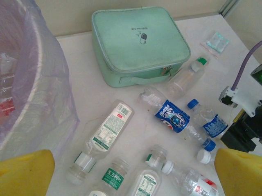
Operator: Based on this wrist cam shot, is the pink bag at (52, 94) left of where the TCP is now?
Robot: Yep
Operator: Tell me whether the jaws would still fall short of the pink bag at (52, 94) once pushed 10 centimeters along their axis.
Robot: Nope
